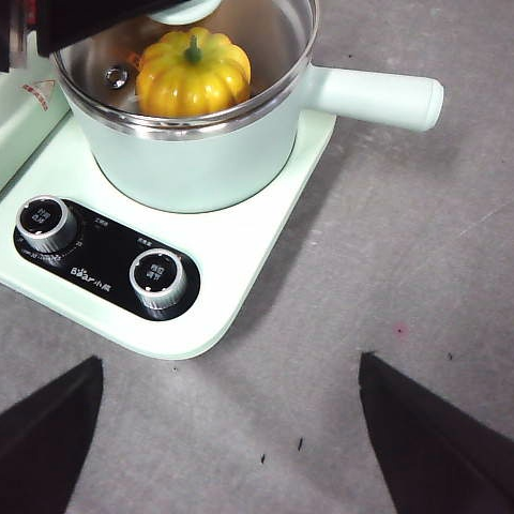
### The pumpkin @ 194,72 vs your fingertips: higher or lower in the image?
Higher.

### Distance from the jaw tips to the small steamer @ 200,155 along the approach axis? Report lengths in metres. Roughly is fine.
~0.17 metres.

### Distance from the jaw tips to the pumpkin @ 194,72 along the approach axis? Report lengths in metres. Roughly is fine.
~0.24 metres.

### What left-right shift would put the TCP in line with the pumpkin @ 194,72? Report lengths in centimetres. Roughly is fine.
2 centimetres left.

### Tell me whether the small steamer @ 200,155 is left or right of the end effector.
Left.

